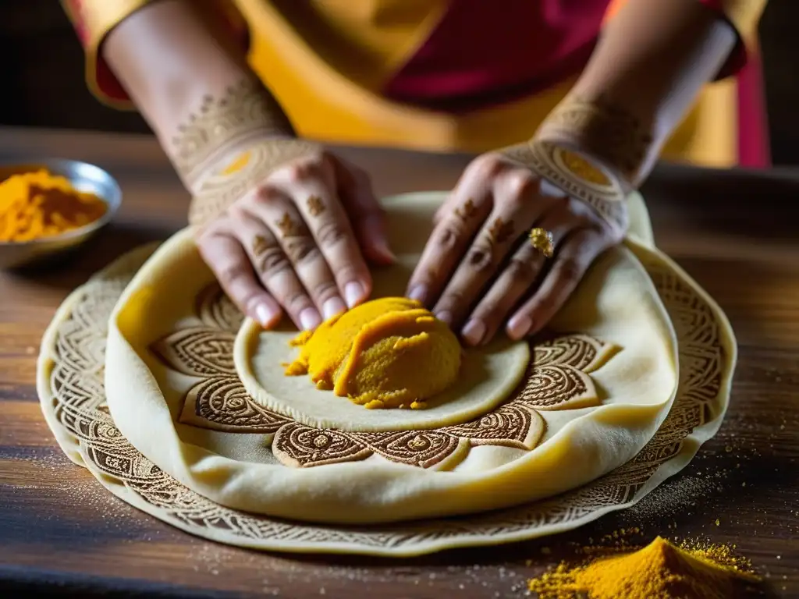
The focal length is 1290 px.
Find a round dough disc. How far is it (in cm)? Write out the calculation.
Position in the image: (400, 466)
Edges: (108, 402), (672, 398)
Span in pixels = sqrt((672 - 108)^2 + (402 - 398)^2) = 564 px
Physical span ≈ 27.5 cm
Distance = focal length * physical span / span in pixels = 1290 * 27.5 / 564 = 62.9 cm
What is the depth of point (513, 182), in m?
0.724
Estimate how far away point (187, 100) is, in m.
0.802
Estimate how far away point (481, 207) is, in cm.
72.4
